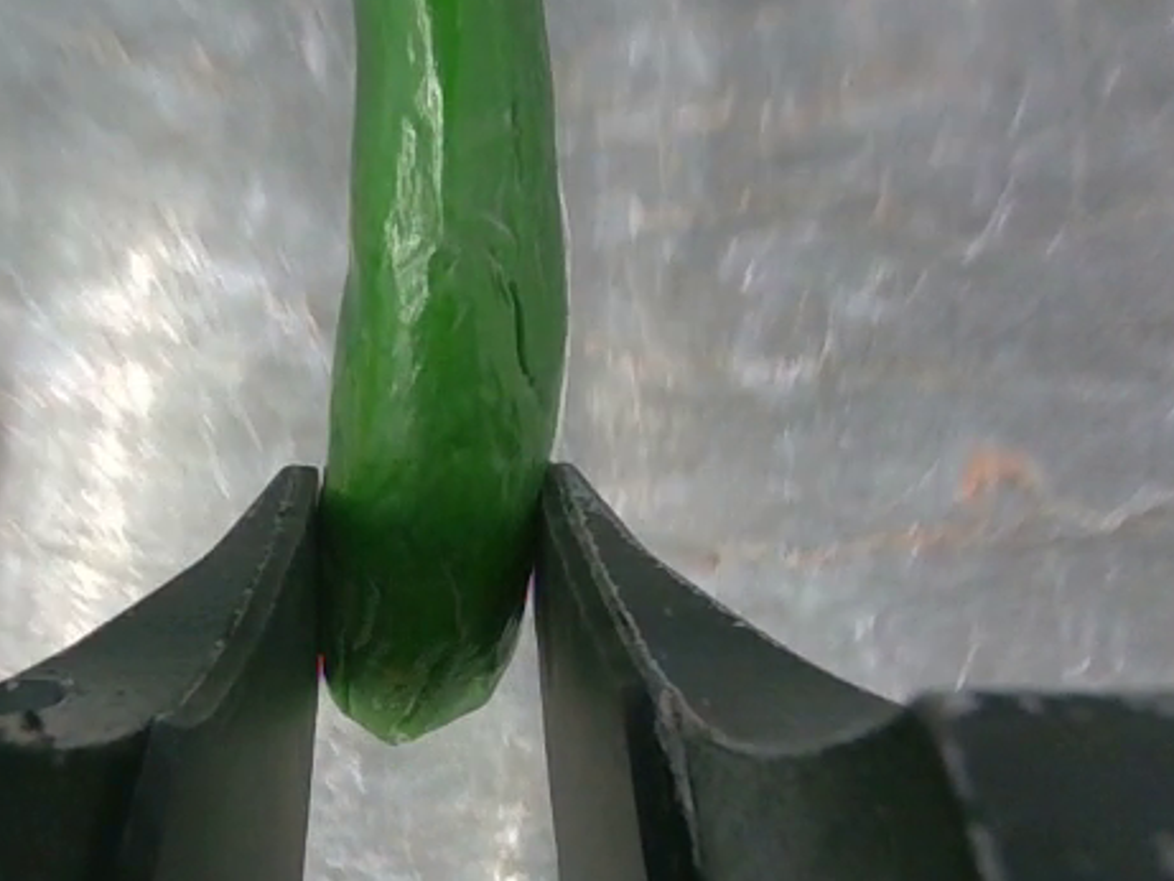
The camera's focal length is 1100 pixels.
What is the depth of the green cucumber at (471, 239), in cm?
12.1
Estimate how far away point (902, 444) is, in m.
0.267
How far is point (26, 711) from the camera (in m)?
0.069
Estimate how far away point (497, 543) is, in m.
0.126
